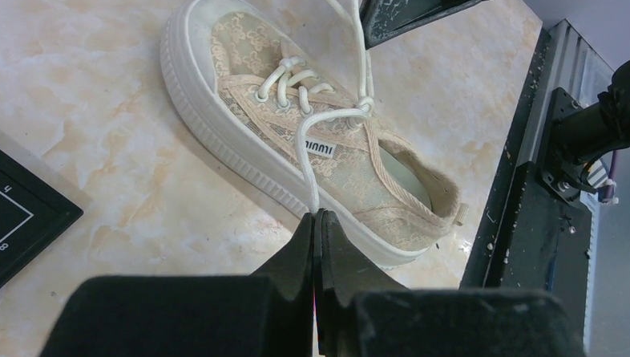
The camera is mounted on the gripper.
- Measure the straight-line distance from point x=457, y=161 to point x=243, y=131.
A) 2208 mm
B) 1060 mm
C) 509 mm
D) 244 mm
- D) 244 mm
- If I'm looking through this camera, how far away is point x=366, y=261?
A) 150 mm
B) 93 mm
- B) 93 mm
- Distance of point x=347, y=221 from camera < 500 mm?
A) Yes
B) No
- A) Yes
